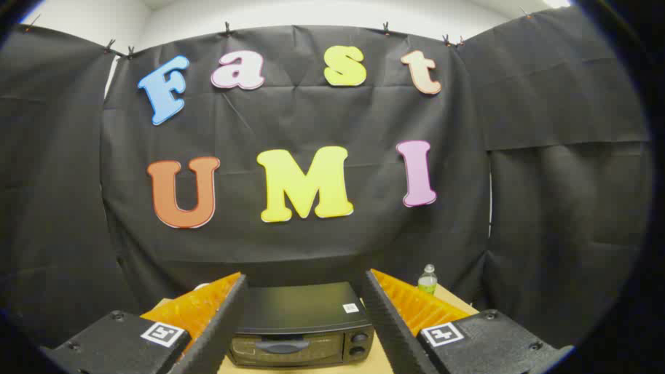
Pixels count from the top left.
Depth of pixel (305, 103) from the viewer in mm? 873 millimetres
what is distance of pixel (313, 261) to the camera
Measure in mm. 836 millimetres
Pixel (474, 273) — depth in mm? 985 millimetres
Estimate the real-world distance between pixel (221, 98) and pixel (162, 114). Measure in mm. 267 millimetres
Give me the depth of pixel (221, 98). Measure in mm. 793 millimetres
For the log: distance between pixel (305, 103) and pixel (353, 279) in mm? 825 millimetres
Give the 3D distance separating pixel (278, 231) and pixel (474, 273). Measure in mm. 1029 millimetres
